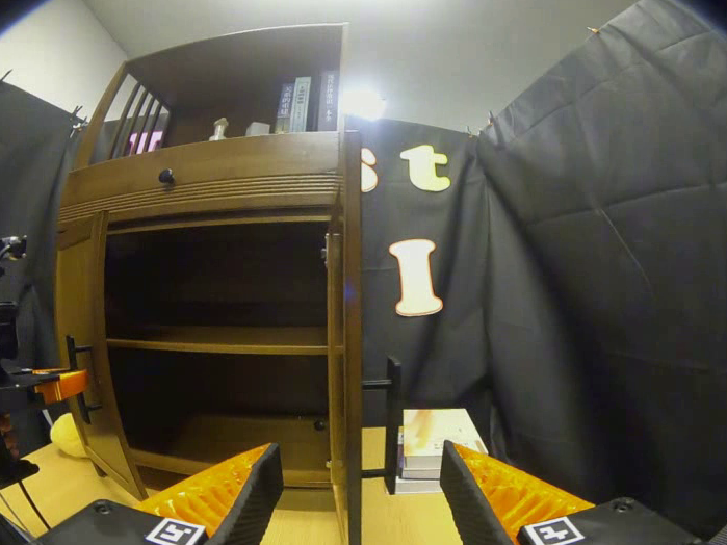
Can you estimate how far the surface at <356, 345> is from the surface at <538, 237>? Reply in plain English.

Roughly 87 centimeters in a straight line.

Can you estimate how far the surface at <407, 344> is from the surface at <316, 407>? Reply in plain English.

Roughly 50 centimeters in a straight line.

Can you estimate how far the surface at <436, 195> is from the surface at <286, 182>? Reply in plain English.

Roughly 95 centimeters in a straight line.

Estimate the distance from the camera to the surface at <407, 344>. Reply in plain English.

The depth is 121 centimeters.

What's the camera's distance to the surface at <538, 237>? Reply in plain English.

Roughly 88 centimeters.

